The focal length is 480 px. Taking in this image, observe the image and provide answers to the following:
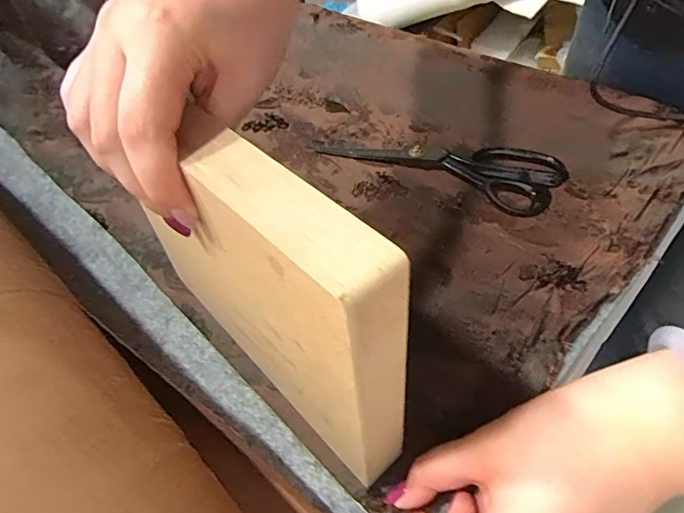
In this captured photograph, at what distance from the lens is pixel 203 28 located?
20.4cm

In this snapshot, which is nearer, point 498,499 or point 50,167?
point 498,499

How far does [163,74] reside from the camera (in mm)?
192

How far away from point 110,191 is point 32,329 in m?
0.259

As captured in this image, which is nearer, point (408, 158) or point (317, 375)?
point (317, 375)

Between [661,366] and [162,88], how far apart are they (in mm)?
255

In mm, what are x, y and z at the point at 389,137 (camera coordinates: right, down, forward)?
(50, -126, 510)

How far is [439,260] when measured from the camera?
0.392 meters

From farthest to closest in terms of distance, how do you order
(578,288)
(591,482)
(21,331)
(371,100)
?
(371,100), (578,288), (21,331), (591,482)

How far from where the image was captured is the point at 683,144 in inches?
15.84

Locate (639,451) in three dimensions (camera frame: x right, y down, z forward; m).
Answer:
(0.132, 0.086, 0.213)

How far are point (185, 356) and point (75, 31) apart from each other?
2.193 feet

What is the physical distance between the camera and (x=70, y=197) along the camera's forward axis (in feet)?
1.594

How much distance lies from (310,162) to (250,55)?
265 mm

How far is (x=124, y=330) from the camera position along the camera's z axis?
375 mm

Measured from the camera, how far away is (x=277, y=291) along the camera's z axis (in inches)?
7.67

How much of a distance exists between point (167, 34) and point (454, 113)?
36.7 centimetres

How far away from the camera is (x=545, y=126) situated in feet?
1.527

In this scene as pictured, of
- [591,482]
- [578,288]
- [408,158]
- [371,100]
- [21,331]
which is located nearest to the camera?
[591,482]

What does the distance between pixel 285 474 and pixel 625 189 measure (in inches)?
14.28

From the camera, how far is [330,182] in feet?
1.546

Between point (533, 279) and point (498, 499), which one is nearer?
point (498, 499)

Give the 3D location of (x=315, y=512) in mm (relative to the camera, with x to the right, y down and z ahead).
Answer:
(-15, 145, 272)
